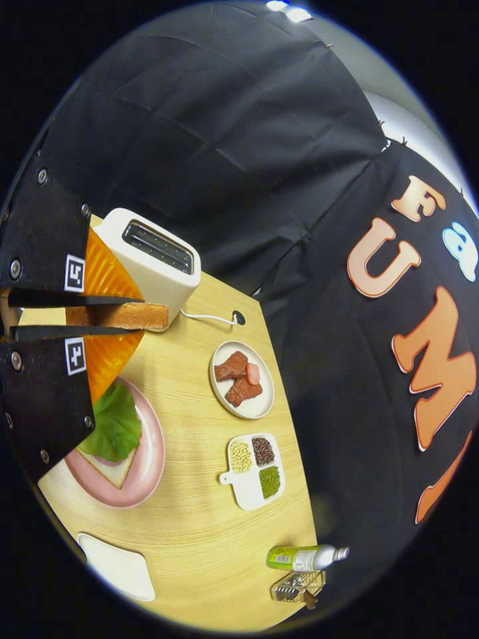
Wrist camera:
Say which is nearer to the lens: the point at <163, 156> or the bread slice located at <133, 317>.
It looks like the bread slice located at <133, 317> is nearer.
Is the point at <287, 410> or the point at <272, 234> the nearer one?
Closer: the point at <287, 410>
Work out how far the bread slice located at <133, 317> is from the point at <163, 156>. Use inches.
That's roughly 36.4 in.
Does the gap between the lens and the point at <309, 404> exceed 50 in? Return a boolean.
False
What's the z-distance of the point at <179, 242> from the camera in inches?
I'd estimate 14.5 in.
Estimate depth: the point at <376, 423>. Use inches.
Roughly 17.5 in from the viewpoint.
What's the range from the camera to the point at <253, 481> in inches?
Maybe 14.1 in.
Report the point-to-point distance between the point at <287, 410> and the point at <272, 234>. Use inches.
Somewhere around 31.0 in.
